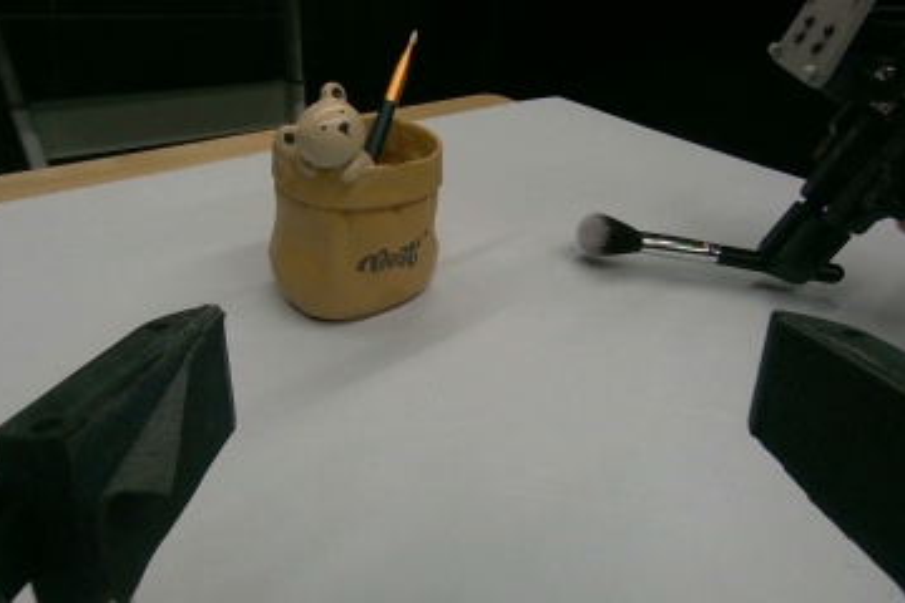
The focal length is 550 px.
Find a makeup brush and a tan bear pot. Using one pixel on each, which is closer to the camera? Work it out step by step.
Makeup brush: pixel (607, 237), depth ≈ 31.9 cm
Tan bear pot: pixel (355, 242), depth ≈ 24.0 cm
Compare the depths: 24.0 < 31.9
Closer: tan bear pot
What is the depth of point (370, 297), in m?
0.259
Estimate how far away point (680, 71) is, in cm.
107.4
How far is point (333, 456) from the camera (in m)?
0.200
